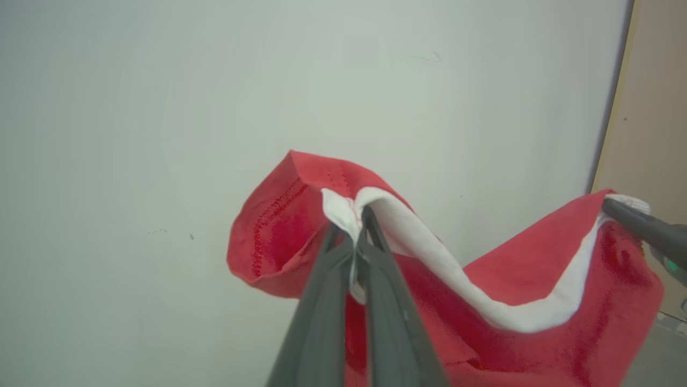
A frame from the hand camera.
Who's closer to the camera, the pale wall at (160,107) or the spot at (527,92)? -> The pale wall at (160,107) is closer to the camera.
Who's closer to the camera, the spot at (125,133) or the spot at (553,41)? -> The spot at (125,133) is closer to the camera.
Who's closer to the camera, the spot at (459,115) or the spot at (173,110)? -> The spot at (173,110) is closer to the camera.
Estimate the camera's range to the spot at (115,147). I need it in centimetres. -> I'd estimate 30.0 cm.
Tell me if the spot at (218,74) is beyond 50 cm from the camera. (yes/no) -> no
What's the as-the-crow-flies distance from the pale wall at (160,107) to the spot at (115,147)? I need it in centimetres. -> They're about 7.1 cm apart.
